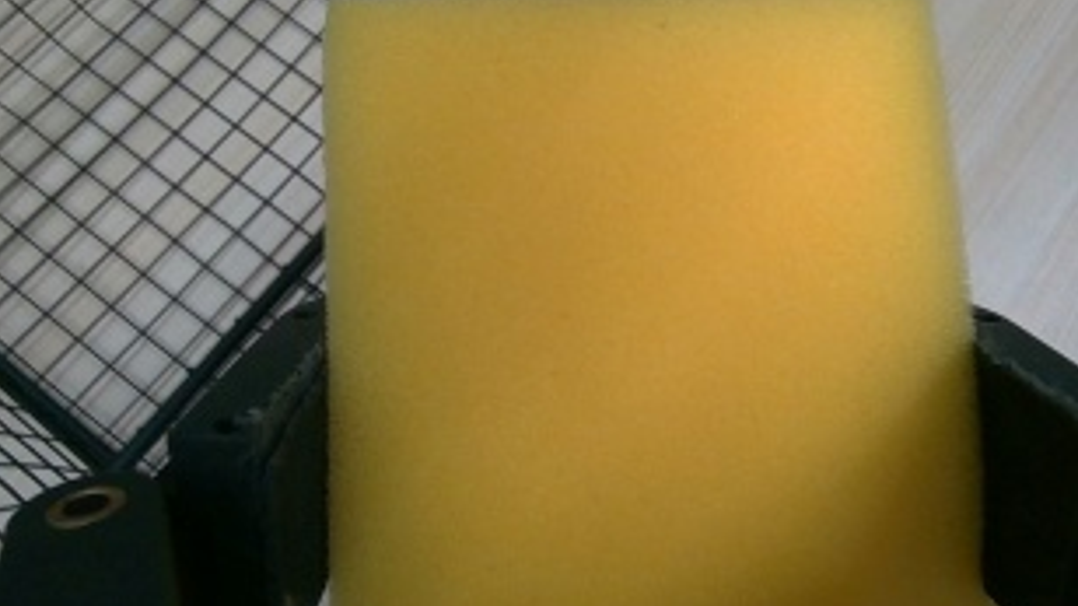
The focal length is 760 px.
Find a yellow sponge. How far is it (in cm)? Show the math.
Position in the image: (638, 341)
Edges: (332, 348), (972, 342)
Apparent size = √((972 − 332)² + (348 − 342)²) = 640 px
Actual size ≈ 6.6 cm
Depth = focal length × actual size / apparent size = 760 × 6.6 / 640 = 7.8 cm
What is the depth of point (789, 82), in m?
0.078
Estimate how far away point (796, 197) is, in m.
0.077
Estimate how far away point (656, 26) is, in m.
0.078
